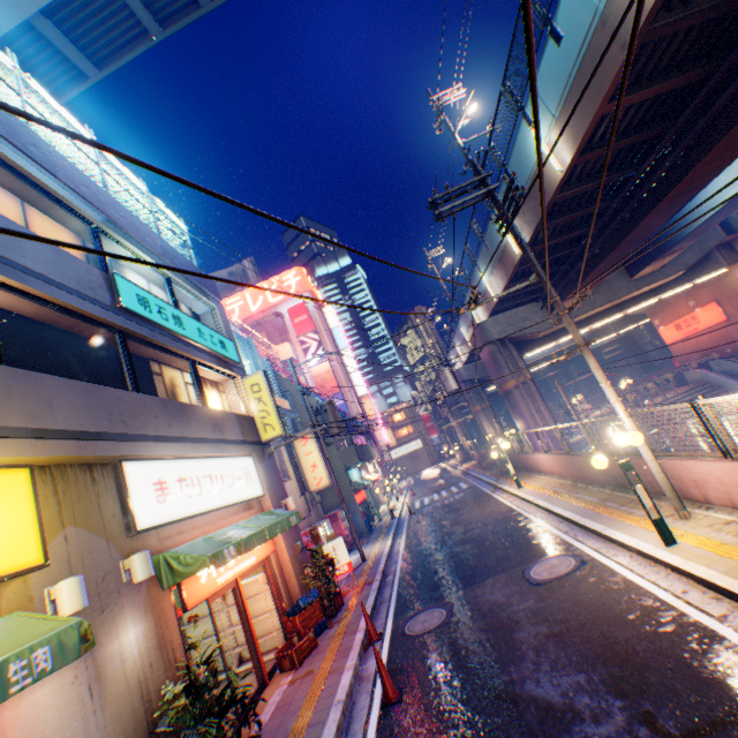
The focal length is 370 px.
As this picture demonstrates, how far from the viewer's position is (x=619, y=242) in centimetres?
1517

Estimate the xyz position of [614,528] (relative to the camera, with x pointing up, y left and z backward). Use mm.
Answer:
(-3780, -5800, -8734)

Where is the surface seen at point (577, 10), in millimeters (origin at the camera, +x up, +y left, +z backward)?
(8346, -4852, -8602)

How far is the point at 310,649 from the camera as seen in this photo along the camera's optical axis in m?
9.08

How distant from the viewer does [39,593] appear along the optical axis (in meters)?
4.71

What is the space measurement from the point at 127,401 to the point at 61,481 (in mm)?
1990

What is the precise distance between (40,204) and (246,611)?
10324mm

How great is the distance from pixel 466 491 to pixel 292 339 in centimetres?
3150

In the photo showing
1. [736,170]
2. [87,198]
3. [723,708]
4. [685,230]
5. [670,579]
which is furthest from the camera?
[685,230]

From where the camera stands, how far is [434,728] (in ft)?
17.4

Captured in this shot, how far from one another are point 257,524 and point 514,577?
6.60 meters

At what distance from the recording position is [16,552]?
4516mm

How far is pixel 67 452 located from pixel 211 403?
6371 millimetres

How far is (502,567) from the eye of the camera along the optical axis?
9805 millimetres

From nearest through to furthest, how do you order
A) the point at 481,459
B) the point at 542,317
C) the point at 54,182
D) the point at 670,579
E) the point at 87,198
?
1. the point at 670,579
2. the point at 54,182
3. the point at 87,198
4. the point at 542,317
5. the point at 481,459

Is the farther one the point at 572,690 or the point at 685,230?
the point at 685,230

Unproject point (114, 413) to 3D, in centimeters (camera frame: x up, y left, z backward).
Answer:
(-82, 472, -685)

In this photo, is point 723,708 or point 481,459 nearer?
point 723,708

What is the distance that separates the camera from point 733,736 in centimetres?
358

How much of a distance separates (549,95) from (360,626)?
15.4 m

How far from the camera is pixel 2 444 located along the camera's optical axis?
15.6 feet

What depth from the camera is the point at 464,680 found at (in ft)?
19.8
